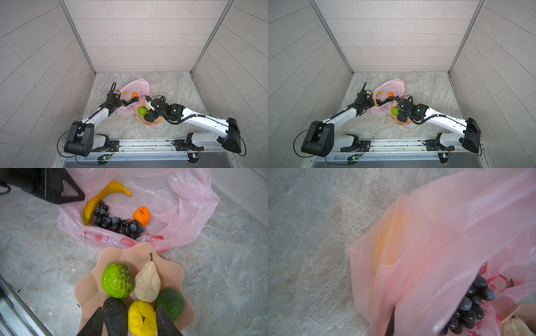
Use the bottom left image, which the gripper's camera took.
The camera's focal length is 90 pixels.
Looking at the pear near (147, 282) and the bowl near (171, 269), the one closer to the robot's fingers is the pear.
